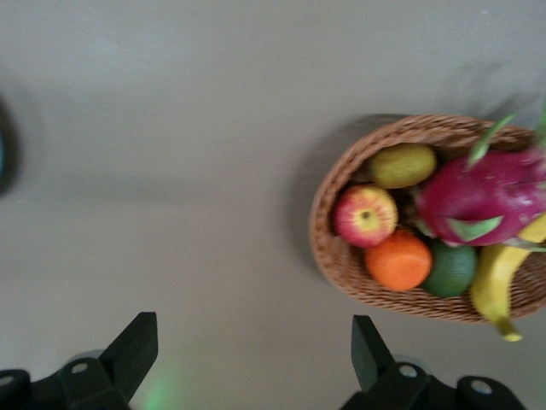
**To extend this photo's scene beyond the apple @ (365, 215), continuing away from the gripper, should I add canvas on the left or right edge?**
right

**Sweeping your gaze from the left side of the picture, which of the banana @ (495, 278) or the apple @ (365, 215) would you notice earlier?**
the apple

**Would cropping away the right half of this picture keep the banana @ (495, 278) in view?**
no

